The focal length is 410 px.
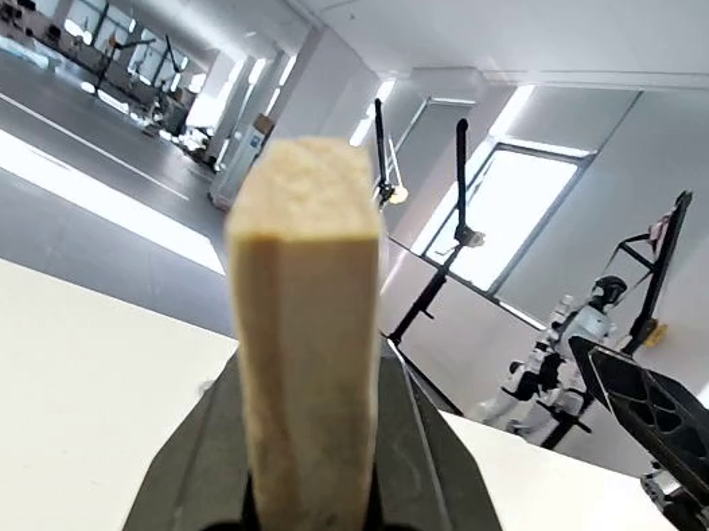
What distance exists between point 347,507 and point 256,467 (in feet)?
0.047

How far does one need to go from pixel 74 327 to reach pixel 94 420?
114 millimetres

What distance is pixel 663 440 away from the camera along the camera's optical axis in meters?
0.174

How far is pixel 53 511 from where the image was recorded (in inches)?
7.49

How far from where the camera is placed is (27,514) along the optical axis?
0.594 feet

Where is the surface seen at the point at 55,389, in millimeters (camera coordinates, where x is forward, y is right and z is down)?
(263, -207, 85)

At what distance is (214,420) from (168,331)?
0.397 meters

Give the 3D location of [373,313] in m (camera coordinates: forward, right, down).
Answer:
(0.052, 0.002, 0.006)

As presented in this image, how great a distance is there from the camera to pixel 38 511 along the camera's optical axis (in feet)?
0.608

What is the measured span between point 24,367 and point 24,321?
0.199 ft

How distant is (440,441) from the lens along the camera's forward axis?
63 mm

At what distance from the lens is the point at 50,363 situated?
11.07 inches

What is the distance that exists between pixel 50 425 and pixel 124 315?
0.569 feet

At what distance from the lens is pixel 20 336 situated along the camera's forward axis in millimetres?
289

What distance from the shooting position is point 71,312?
351 millimetres

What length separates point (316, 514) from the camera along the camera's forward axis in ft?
0.179

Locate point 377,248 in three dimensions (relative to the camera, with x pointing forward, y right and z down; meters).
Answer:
(0.050, 0.003, -0.002)
